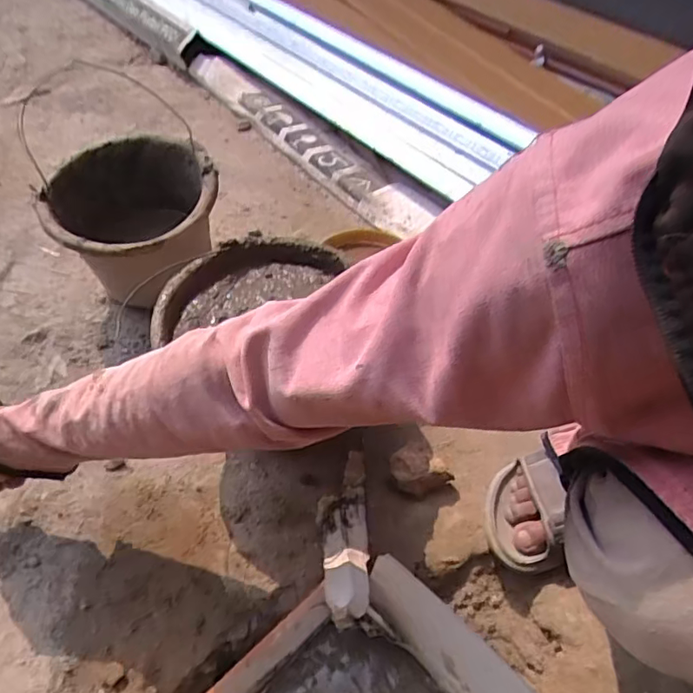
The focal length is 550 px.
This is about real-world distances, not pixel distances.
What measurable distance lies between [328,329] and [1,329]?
0.622 metres

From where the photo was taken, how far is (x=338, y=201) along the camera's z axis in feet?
3.089

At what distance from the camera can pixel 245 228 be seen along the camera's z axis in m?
0.919

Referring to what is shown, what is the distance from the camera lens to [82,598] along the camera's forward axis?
1.735 ft

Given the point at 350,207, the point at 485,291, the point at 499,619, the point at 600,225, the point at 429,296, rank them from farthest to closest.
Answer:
the point at 350,207 → the point at 499,619 → the point at 429,296 → the point at 485,291 → the point at 600,225

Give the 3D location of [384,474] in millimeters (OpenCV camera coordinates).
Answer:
(42, 142, 603)

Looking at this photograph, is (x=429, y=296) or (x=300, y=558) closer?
(x=429, y=296)

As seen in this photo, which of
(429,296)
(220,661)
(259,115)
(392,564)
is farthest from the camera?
(259,115)

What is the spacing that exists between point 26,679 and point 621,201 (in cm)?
59.3

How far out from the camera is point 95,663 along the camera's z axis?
49.4 centimetres

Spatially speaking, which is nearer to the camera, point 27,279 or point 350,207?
point 27,279

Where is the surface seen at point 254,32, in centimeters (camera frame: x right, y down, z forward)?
(-19.2, -65.1, 113.2)

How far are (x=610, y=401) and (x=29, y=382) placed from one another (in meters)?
0.685

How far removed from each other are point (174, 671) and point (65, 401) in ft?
0.888

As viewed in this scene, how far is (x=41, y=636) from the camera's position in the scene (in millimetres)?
506

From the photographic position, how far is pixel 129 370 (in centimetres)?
40.4

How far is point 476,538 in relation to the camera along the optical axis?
58.1cm

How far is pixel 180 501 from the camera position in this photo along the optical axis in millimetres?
596

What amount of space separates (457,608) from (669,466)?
0.396 metres

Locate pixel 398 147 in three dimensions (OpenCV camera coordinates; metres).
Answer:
(0.086, -0.332, 0.909)

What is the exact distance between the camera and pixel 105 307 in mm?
775

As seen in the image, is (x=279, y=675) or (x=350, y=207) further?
(x=350, y=207)

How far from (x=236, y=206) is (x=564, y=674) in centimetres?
79.2
